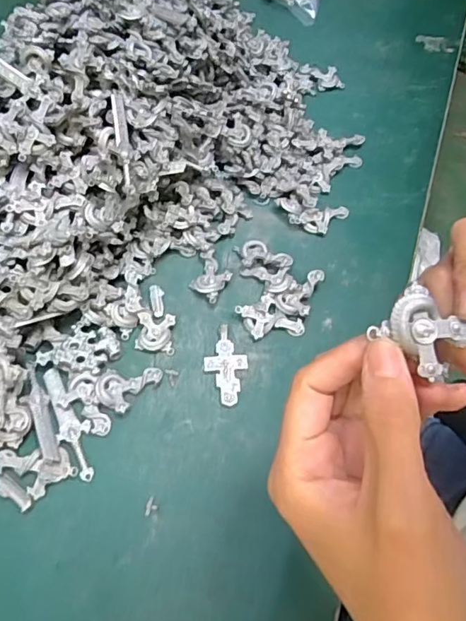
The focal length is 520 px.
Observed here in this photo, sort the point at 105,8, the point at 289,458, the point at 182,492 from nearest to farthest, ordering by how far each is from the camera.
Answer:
the point at 289,458 → the point at 182,492 → the point at 105,8

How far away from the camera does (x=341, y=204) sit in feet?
1.481

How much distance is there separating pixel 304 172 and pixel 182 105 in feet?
0.411

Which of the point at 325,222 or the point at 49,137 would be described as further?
the point at 325,222

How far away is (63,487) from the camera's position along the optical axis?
0.342 meters

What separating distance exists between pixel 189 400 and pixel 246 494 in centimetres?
6.9

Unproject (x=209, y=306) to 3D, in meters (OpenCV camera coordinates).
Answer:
(-0.018, -0.005, 0.406)

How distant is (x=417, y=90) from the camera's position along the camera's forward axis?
532 millimetres

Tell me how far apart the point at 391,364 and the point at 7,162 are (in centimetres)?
31.3

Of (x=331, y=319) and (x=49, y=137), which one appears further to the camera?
(x=331, y=319)

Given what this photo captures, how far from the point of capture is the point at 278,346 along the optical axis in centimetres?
39.0

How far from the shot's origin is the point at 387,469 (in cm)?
17.2

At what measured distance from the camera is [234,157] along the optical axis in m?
0.443

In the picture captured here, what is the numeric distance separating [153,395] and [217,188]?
178 mm

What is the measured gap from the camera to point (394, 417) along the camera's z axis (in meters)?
0.176

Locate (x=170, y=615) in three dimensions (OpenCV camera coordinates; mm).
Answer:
(-34, 164, 317)

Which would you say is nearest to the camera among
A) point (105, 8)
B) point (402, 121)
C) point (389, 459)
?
point (389, 459)

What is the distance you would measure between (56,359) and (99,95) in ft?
0.635

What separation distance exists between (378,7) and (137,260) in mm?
475

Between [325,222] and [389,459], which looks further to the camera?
[325,222]

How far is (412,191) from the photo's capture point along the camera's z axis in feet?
1.517

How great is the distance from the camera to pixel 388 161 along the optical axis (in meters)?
0.479

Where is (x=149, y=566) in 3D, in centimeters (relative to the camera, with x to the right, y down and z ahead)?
(-4.7, 14.3, 32.7)
